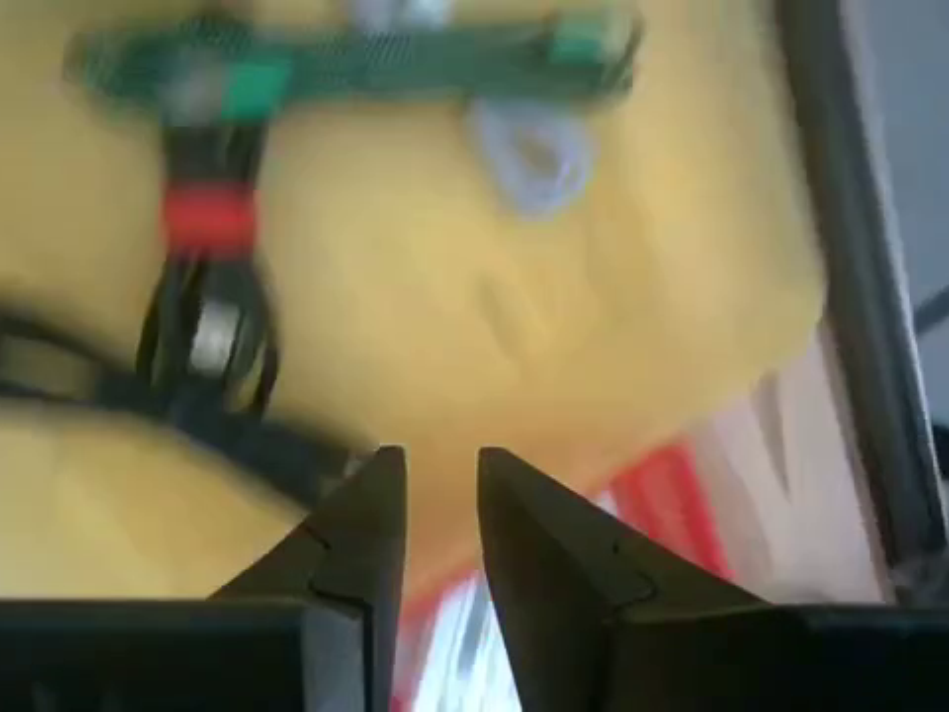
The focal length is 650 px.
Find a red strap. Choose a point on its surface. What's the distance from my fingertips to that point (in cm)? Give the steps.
Where the fingertips would meet: pixel (442, 469), depth ≈ 10.9 cm
Red strap: pixel (210, 210), depth ≈ 18.8 cm
Forward = object depth − fingertip depth = 18.8 − 10.9 = 7.9 cm
Right of the fingertips ≈ -6.0 cm
Down from the fingertips ≈ -6.2 cm
Total distance = √(forward² + right² + down²) = √(7.9² + (-6.0)² + (-6.2)²) = 11.7 cm
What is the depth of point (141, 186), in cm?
20.7
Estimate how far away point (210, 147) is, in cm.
18.7
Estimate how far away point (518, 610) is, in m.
0.085
